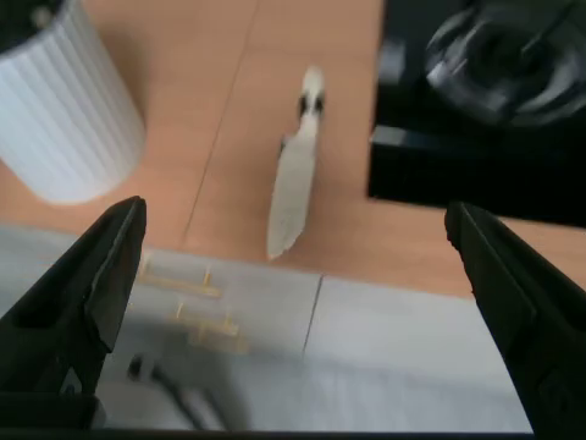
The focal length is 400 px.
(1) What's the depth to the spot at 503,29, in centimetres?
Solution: 58.2
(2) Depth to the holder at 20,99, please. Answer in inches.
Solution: 11.9
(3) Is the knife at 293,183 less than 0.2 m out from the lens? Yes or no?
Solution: no
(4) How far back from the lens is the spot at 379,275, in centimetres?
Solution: 43.2
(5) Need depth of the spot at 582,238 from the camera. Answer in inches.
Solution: 18.1
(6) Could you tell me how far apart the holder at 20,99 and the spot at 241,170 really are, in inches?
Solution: 9.4
